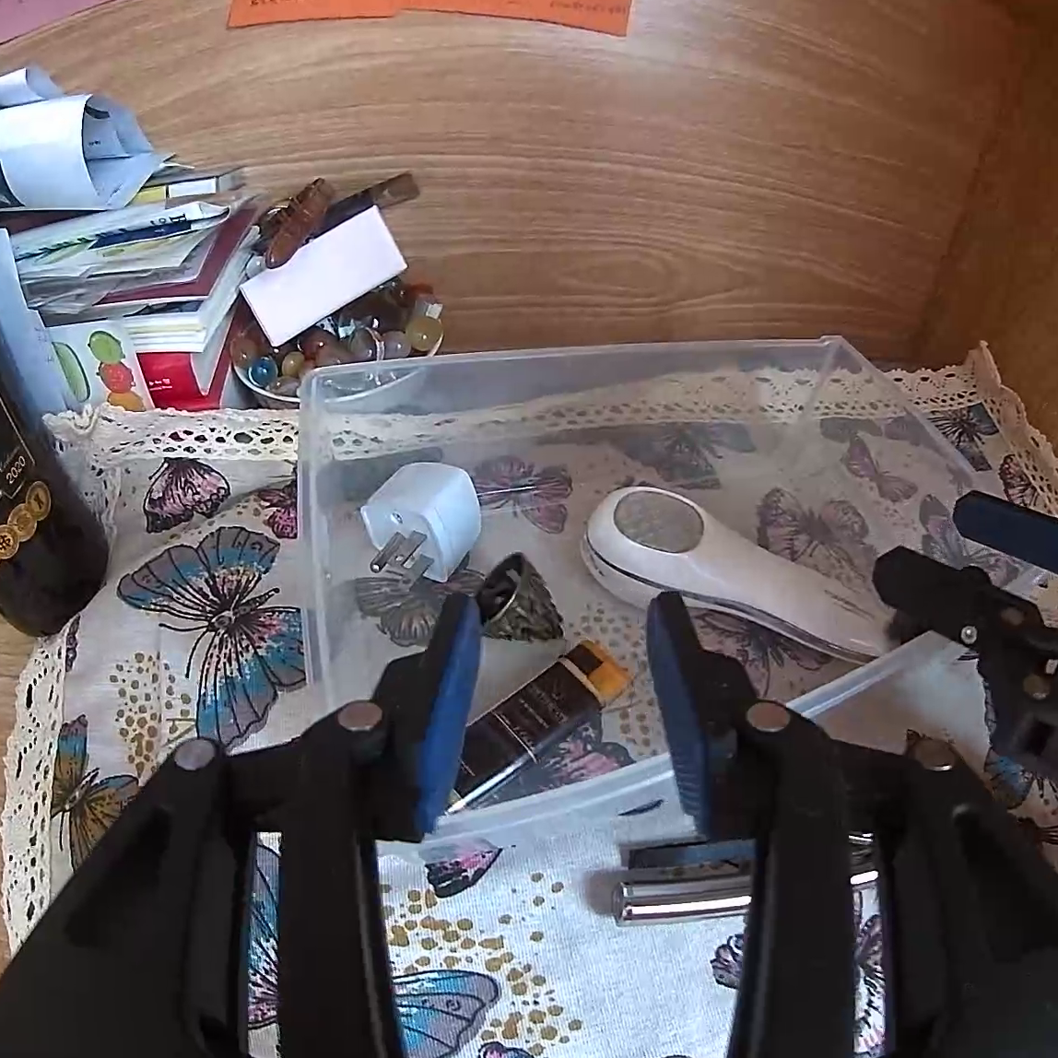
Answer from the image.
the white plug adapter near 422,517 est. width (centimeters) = 4.6
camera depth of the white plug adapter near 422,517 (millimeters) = 195
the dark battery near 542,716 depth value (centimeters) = 17.0
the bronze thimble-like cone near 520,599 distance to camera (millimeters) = 189
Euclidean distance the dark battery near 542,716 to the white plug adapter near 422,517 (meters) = 0.080
